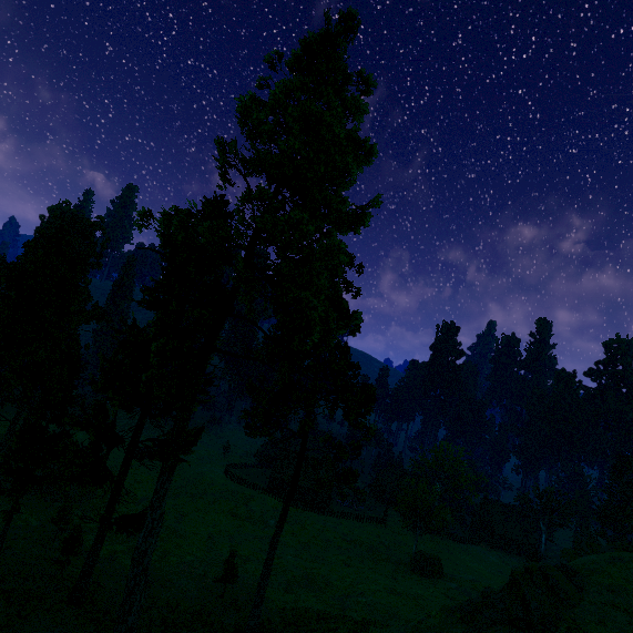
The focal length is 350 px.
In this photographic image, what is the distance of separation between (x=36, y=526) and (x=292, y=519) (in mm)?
32795

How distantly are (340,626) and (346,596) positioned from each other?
6.57m

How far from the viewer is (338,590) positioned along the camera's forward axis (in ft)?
121

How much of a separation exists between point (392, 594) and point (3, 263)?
83.0 metres

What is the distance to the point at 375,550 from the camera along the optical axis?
51.7 m

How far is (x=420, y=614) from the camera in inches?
1281

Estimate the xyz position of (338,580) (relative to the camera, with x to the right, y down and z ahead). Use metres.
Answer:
(2.21, 27.91, 38.83)

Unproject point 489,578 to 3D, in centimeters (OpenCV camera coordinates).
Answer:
(2473, 3755, 5361)

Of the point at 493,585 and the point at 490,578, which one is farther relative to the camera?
the point at 490,578

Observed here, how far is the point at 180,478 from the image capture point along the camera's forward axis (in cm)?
5976

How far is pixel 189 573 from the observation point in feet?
111

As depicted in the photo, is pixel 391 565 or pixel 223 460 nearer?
pixel 391 565

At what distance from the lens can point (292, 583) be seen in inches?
1448

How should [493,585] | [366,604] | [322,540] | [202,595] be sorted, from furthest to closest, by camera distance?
[322,540]
[493,585]
[366,604]
[202,595]

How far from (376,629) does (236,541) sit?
66.7ft

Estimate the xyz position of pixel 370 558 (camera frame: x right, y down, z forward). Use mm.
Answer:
(7055, 32041, 48754)

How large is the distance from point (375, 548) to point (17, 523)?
43.8m

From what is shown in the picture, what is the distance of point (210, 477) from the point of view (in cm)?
6075

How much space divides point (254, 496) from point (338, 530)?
14.0 m

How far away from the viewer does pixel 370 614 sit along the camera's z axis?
3189 cm

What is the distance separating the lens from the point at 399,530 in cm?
6369

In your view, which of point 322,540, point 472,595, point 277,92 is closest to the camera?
point 277,92

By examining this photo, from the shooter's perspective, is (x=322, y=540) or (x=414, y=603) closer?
(x=414, y=603)
